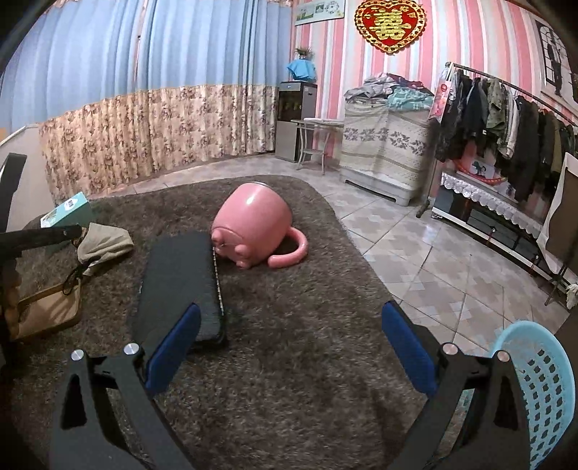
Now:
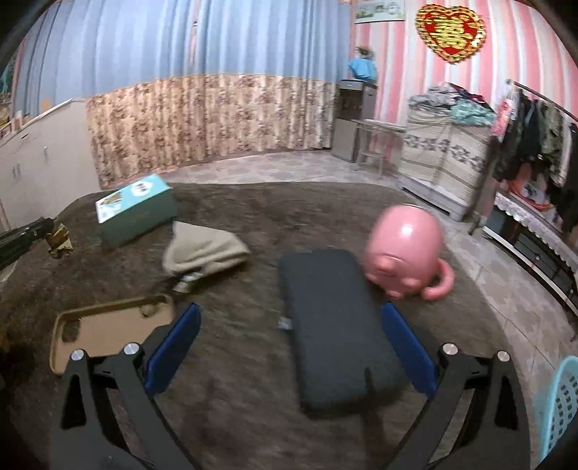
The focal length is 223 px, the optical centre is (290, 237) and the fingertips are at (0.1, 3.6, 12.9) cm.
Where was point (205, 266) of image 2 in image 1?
[102, 256]
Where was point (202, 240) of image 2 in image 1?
[103, 237]
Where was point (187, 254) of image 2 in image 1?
[91, 247]
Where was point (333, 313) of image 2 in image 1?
[171, 279]
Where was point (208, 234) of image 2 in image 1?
[110, 232]
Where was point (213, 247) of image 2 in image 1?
[109, 241]
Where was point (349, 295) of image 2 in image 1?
[189, 265]
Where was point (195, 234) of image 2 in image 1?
[99, 233]
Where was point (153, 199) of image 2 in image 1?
[76, 211]
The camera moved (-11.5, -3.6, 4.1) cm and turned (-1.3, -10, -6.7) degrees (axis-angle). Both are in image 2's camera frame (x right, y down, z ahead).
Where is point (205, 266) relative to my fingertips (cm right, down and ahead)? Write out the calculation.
In image 1: (102, 256)
Lens distortion: too large to triangulate
Depth ~ 19.4 cm
Right of the camera ~ -7.8 cm
Down from the camera ~ 2.7 cm
Offset = (right, down, depth) - fingertips = (-7.8, 2.7, 19.4) - (0.1, 3.6, 12.9) = (-7.9, -0.9, 6.5) cm
Would closing now pinch that exact spot? no
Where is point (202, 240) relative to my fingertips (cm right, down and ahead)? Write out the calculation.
In image 1: (103, 237)
Lens distortion: too large to triangulate
Depth ~ 21.5 cm
Right of the camera ~ -8.9 cm
Down from the camera ~ 0.3 cm
Offset = (right, down, depth) - fingertips = (-8.9, 0.3, 21.5) - (0.1, 3.6, 12.9) = (-9.0, -3.3, 8.6) cm
Would closing now pinch that exact spot? no
